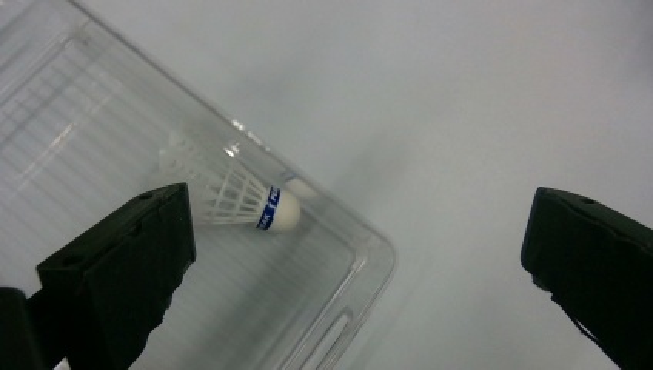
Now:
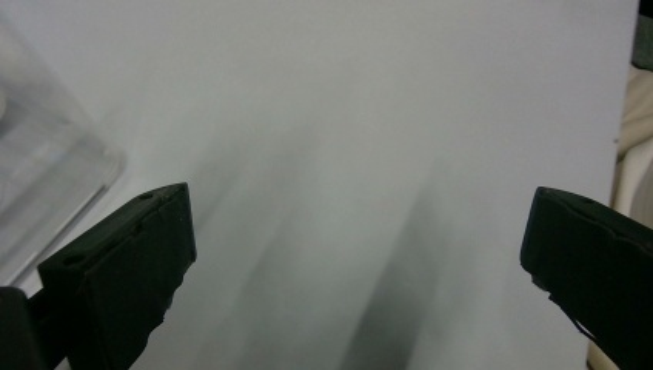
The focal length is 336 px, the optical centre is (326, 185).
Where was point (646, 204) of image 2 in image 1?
out of view
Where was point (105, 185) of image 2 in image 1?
[349, 268]
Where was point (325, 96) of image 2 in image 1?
[490, 206]
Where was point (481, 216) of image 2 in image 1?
hidden
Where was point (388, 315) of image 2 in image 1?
out of view
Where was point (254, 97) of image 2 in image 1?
[440, 204]
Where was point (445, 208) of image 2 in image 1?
hidden
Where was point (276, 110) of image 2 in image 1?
[455, 216]
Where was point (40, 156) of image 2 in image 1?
[309, 243]
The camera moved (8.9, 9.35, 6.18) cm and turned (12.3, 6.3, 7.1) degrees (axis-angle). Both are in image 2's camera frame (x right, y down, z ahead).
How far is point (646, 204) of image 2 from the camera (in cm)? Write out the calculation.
Match in image 1: out of view, so can't triangulate
Estimated depth ≈ 20.4 cm
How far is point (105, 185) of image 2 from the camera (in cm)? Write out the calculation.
Match in image 1: (349, 268)
Lens distortion: small
Without the rotation = (349, 268) rotated by (-12.3, -6.3, -7.1) degrees = (328, 348)
Parallax in x = 328 - 105 = 223 px
Pixels from centre = 328 - 326 = 2 px
Depth = (focal length × move right - pixels from centre × move ahead) / parallax = (336 × 8.9 - 2 × 6.18) / 223 = (2990.4 - 12.36) / 223 = 2978.04 / 223 = 13.4 cm
